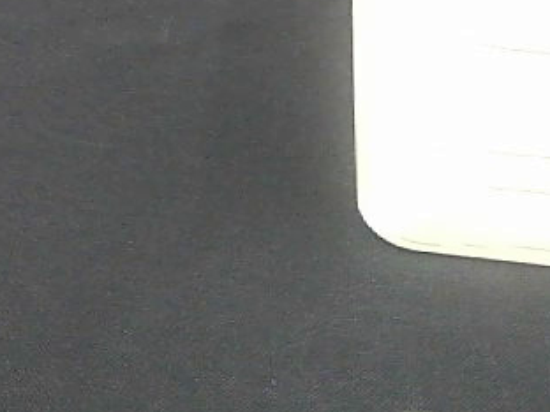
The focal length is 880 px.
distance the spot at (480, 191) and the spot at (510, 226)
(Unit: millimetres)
Estimated: 32 millimetres.

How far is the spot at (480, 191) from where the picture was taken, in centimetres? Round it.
Maybe 42 centimetres.

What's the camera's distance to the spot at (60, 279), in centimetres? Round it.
I'd say 42 centimetres.

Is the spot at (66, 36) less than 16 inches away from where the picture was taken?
Nope.

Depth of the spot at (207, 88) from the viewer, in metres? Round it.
It's roughly 0.53 metres from the lens.

